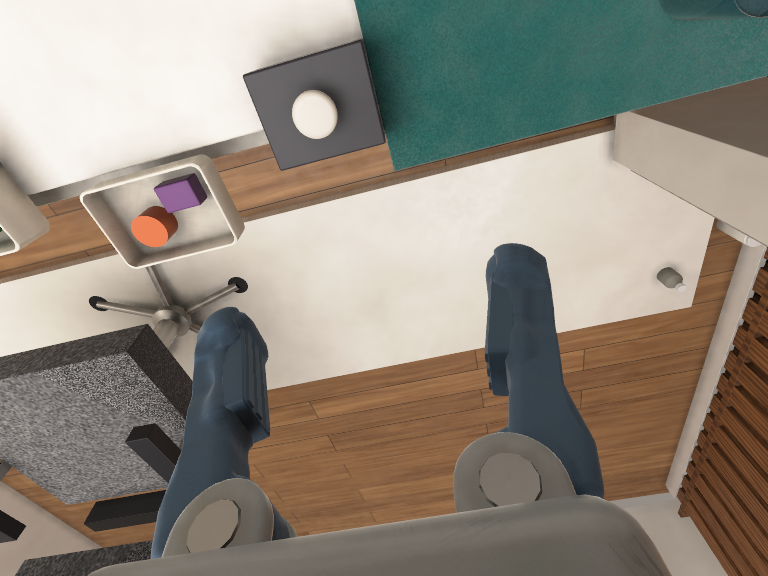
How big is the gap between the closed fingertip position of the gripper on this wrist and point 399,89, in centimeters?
29.9

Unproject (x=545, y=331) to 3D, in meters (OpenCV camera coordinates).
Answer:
(0.036, 0.010, 0.086)

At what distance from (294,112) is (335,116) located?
1.27 inches

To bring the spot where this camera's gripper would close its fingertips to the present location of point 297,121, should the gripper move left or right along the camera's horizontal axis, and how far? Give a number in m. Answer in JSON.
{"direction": "left", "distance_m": 0.065}

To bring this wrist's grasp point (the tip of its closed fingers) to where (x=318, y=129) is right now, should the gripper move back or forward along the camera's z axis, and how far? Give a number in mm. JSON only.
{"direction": "forward", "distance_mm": 187}

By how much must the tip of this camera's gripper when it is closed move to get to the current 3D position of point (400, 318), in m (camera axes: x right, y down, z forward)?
(0.065, 0.107, 1.278)

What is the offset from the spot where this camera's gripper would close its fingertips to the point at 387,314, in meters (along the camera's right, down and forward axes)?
(0.017, 0.091, 1.266)

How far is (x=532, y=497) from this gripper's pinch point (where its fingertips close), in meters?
0.076

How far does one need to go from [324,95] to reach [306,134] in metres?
0.033

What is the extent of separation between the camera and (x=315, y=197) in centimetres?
118.5

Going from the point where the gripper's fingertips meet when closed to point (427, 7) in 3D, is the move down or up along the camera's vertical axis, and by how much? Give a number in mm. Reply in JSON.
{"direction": "up", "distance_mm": 239}

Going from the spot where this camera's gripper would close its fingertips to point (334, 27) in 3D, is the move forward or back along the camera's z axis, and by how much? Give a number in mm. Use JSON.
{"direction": "forward", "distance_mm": 209}

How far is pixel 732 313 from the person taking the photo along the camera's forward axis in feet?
4.701

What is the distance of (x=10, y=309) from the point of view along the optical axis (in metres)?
1.330

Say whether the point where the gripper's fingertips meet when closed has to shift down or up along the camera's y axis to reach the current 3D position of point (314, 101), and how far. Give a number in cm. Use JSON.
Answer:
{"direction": "up", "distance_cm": 15.0}

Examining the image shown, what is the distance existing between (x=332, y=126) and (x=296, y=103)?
0.032 metres

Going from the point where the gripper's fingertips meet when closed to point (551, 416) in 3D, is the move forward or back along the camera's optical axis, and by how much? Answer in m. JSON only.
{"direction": "back", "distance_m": 0.054}

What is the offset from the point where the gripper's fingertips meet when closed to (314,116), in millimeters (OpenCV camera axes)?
(-51, -141, 182)

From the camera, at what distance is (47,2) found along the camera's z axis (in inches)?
12.46

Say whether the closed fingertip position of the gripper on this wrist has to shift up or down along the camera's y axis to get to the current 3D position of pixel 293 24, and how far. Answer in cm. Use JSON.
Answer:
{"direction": "up", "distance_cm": 23.1}
